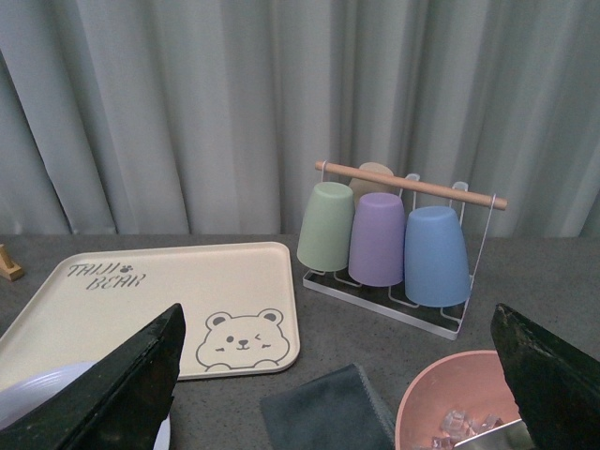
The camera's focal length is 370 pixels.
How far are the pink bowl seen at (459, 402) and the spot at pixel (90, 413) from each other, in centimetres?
36.0

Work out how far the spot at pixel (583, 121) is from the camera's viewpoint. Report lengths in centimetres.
60.9

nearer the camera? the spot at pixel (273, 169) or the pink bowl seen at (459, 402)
pink bowl seen at (459, 402)

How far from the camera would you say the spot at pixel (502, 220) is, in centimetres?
68.9

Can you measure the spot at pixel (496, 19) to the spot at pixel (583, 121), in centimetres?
23.1

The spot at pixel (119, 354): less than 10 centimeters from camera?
Yes.

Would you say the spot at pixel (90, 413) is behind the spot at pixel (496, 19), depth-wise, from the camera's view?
No.

